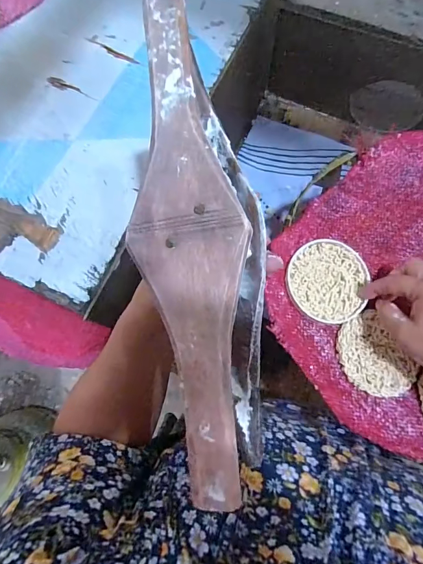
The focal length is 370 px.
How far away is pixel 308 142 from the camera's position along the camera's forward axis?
654mm

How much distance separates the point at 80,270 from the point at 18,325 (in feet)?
1.03

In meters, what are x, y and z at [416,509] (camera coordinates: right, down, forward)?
(0.145, 0.160, 0.274)

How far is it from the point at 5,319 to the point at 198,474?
0.54 meters

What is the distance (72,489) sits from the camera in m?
0.26

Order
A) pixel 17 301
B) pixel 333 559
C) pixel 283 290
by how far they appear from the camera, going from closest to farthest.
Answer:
pixel 333 559 < pixel 283 290 < pixel 17 301

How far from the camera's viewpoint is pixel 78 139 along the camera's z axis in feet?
1.34

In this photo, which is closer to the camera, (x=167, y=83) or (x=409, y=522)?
(x=167, y=83)

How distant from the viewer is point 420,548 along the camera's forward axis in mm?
247

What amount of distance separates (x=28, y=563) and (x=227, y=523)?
10.8 centimetres

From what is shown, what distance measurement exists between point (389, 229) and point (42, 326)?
533 mm

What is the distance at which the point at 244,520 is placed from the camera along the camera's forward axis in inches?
9.78

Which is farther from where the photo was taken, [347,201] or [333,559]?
[347,201]

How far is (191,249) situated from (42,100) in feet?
1.21

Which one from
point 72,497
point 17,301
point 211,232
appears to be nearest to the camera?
point 211,232

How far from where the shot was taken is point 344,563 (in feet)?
0.75

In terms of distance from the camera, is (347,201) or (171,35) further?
(347,201)

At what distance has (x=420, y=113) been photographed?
58.1 cm

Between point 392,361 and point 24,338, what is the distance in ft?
1.78

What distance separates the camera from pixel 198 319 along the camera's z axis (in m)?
0.18

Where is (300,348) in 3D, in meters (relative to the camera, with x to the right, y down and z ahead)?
(0.089, 0.064, 0.370)

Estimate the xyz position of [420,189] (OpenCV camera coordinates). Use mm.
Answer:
(239, -107, 407)

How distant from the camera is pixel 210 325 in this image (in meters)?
0.18
